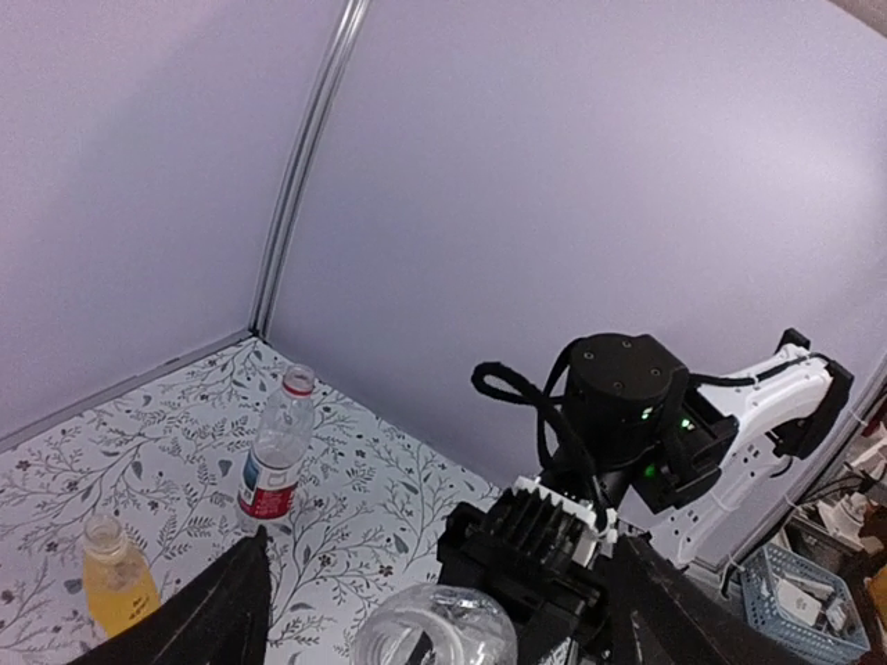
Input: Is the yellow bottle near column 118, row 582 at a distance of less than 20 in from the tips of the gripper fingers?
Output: yes
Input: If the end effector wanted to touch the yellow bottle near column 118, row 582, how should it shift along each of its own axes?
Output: left by 8.2 in, down by 6.3 in and forward by 2.8 in
